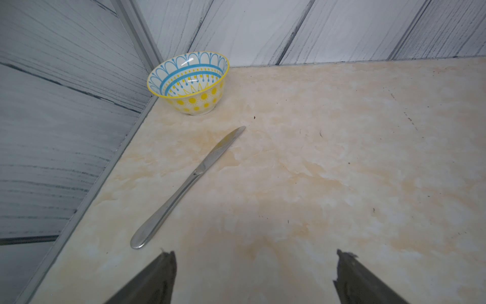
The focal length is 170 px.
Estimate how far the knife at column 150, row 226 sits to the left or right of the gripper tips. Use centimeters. 10.1 centimeters left
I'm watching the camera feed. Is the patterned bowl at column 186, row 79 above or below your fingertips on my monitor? above
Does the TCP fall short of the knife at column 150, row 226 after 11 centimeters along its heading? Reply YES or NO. NO
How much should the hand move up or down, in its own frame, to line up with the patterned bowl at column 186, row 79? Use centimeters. 7.3 centimeters up
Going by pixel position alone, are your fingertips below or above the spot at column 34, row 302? above
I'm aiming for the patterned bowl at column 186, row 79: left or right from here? left
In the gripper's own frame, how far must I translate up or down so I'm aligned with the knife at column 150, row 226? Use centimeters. 4.6 centimeters down
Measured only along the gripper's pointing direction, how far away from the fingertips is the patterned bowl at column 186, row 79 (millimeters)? around 262 millimeters
